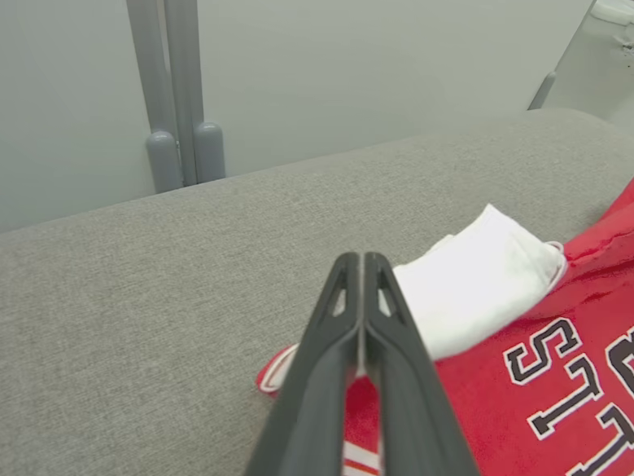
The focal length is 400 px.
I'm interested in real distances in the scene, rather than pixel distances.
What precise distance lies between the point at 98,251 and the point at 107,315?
57 mm

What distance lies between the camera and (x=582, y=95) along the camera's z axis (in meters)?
1.674

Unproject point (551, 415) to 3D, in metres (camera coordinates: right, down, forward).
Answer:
(0.139, 0.105, 0.220)

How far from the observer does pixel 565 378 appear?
0.235 meters

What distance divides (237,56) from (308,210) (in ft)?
1.140

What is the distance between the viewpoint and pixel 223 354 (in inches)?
9.05

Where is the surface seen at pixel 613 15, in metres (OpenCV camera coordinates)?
(2.028, -1.529, 2.518)

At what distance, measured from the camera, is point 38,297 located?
24.5cm

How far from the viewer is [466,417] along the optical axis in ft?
0.701

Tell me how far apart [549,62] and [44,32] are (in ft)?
3.525

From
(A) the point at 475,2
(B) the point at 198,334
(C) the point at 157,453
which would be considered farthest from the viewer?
(A) the point at 475,2

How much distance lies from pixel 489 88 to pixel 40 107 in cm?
89.5

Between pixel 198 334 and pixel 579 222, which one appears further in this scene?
pixel 579 222

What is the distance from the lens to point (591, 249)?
286mm

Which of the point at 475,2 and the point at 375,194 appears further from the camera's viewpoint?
the point at 475,2

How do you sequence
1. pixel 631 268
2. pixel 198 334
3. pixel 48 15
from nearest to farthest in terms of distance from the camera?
pixel 198 334 → pixel 631 268 → pixel 48 15

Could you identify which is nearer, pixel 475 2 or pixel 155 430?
pixel 155 430

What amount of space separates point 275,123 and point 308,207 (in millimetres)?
395

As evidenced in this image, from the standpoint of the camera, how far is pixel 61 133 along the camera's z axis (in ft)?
1.692

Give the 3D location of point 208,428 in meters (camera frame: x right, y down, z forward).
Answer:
(-0.054, 0.096, 0.202)

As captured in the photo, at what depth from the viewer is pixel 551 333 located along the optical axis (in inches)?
10.12

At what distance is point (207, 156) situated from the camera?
0.652 metres

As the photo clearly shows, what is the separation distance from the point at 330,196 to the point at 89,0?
0.347m
